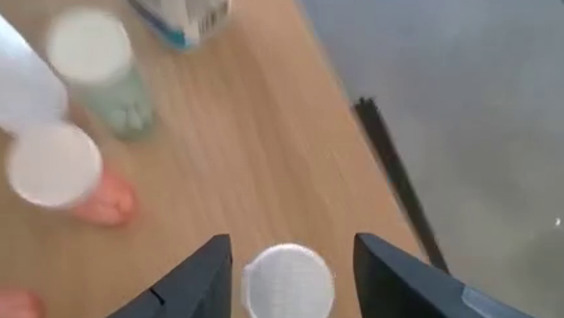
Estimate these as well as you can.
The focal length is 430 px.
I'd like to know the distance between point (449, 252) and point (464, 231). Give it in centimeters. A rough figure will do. Roughly 8 cm.
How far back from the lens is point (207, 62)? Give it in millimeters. That's 211 mm.
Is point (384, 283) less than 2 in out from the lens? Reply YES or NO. NO
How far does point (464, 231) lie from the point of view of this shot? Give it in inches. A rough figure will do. Its depth is about 50 in.
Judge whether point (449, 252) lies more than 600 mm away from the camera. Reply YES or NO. YES
